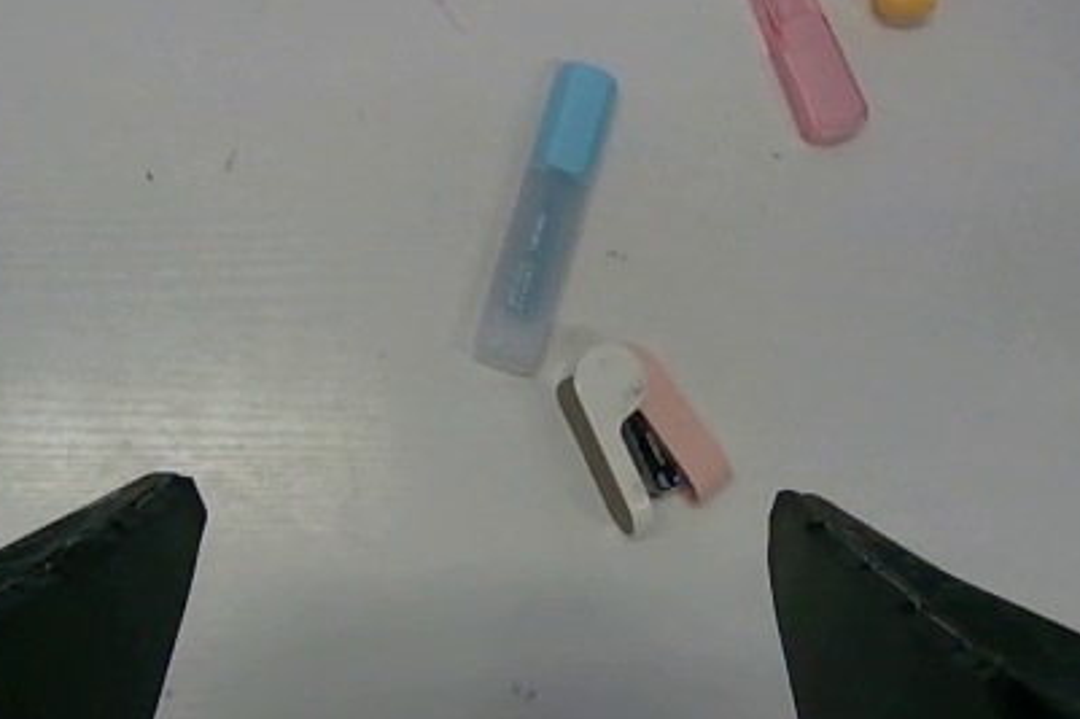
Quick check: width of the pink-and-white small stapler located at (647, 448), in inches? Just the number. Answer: 1.6
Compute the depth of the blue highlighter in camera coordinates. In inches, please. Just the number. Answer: 14.8
